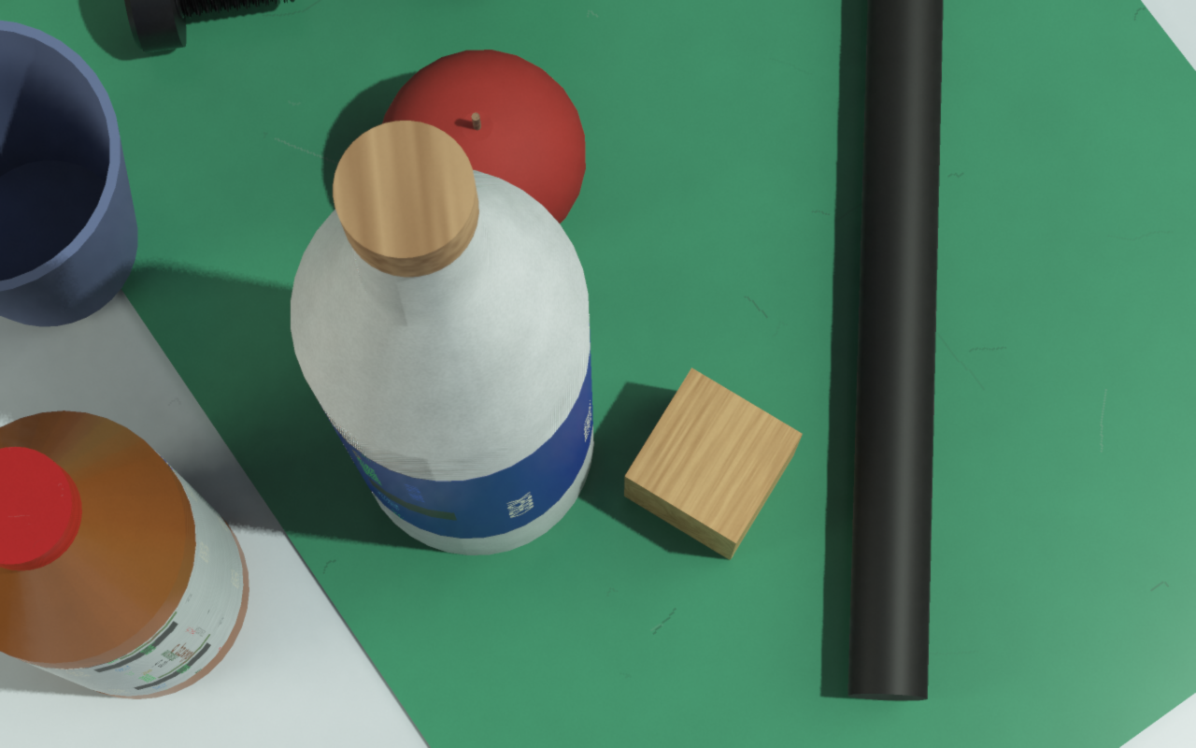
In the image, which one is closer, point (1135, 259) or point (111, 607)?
point (111, 607)

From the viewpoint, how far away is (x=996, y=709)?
823 mm

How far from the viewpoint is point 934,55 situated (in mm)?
844

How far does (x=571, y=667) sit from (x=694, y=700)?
0.041m

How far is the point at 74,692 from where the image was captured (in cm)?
82.7

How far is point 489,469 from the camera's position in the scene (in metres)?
0.679

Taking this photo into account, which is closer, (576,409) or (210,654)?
(576,409)

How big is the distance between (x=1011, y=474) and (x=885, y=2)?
0.159m

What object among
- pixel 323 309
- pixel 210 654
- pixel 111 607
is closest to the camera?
pixel 323 309

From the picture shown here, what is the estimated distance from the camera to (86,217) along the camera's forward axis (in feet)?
2.796

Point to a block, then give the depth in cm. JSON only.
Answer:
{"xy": [710, 464], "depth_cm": 79.8}

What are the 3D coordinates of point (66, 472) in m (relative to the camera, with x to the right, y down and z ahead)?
(-0.137, 0.025, 0.668)

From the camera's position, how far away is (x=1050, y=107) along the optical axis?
862 mm

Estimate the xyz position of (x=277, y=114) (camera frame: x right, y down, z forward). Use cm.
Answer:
(-10.7, -8.6, 86.3)

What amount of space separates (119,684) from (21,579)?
10.7 centimetres

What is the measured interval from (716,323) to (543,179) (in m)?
0.083

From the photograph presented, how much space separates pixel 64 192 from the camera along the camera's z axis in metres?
0.854

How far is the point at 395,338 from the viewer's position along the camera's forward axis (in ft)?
2.003
